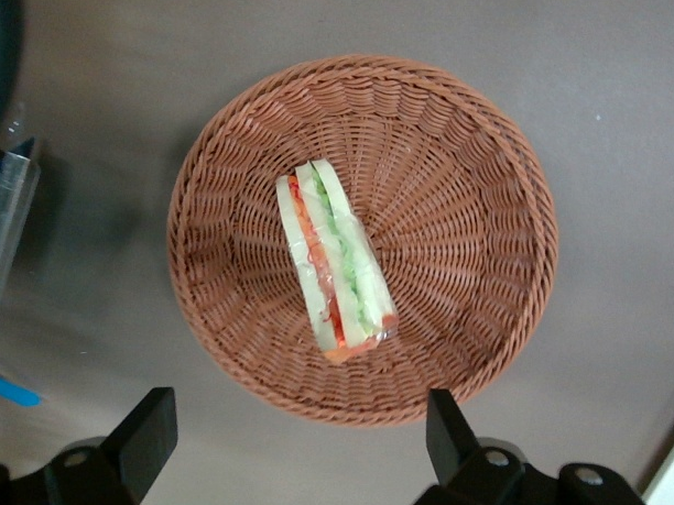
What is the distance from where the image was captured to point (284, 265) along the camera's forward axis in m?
0.371

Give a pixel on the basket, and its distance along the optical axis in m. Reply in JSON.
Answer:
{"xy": [466, 186], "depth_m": 0.339}

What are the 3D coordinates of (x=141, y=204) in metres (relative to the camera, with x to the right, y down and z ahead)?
(-0.174, -0.043, 0.381)

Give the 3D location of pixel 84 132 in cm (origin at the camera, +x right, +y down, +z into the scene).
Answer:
(-21.7, -10.3, 36.6)

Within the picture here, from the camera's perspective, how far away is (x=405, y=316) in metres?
0.372

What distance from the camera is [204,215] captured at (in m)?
0.340

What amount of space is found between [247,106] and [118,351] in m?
0.289

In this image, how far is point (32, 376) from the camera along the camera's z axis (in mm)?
445

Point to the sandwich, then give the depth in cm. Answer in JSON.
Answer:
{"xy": [334, 264], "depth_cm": 28.4}

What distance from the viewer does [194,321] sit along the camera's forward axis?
0.348 m

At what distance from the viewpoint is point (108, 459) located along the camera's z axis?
0.110m

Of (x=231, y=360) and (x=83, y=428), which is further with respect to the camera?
(x=83, y=428)

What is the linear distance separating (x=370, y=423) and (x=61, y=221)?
1.095 feet

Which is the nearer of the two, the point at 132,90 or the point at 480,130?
the point at 480,130

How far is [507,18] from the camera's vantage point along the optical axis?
1.038ft

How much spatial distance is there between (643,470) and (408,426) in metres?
0.235

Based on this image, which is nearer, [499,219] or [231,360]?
[499,219]

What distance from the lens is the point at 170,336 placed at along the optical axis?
41.7 cm

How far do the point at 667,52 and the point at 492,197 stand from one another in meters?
0.161
